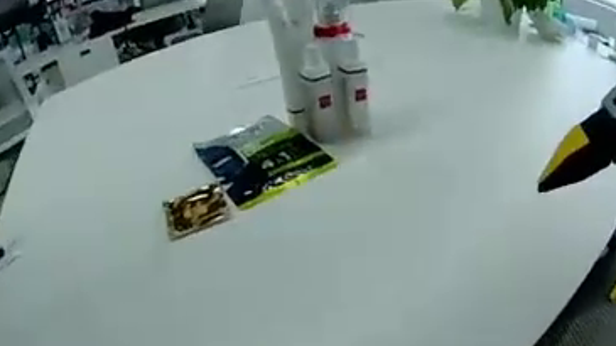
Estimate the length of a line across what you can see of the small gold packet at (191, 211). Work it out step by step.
Actual span ≈ 6.3 cm
Endpoints: (167, 221), (225, 199)
Span in the image = √((225 - 167)² + (221 - 199)²) = 62 px
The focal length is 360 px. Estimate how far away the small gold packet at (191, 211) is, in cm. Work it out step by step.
Distance = focal length × actual span / span in the image = 360 × 6.3 / 62 = 36.6 cm
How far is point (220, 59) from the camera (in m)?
0.752
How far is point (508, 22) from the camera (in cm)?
75.9
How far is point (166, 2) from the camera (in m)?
3.096
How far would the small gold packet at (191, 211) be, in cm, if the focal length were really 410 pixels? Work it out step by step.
Distance = focal length × actual span / span in the image = 410 × 6.3 / 62 = 41.7 cm
